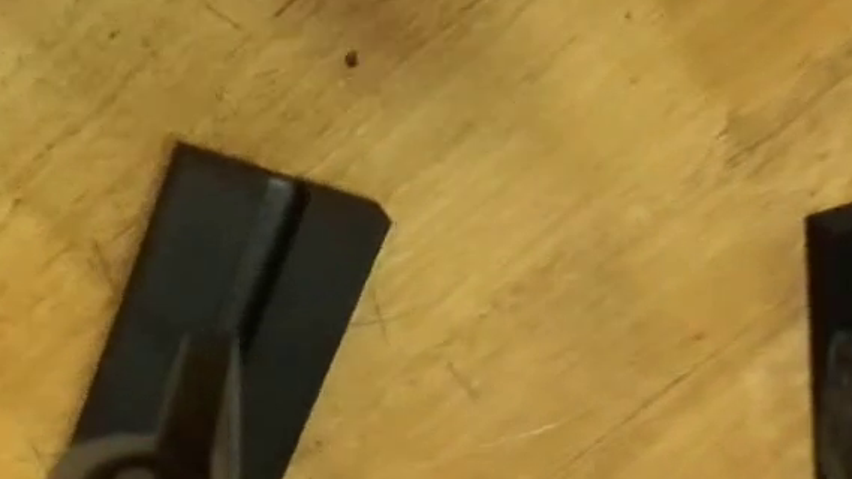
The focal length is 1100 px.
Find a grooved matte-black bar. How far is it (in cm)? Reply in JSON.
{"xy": [259, 243], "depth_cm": 31.0}
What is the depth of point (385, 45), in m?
0.305
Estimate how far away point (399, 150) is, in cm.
31.8
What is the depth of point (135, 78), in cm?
29.5
